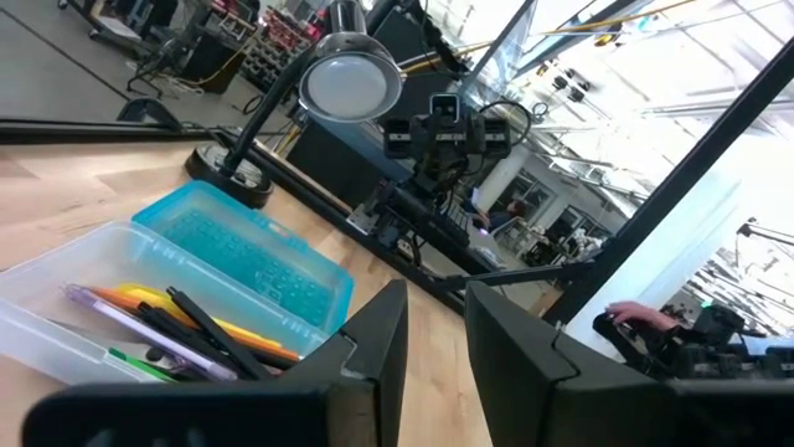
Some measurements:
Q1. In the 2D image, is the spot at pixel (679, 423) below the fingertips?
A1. yes

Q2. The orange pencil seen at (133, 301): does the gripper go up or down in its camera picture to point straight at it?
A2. down

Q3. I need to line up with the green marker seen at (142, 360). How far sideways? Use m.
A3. left by 0.198

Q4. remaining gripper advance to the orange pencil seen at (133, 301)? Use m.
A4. 0.186

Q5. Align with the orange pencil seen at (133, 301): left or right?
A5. left

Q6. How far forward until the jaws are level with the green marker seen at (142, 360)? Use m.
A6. 0.141

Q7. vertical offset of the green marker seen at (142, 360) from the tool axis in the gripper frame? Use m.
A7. down by 0.134

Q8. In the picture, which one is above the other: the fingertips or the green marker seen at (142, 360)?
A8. the fingertips

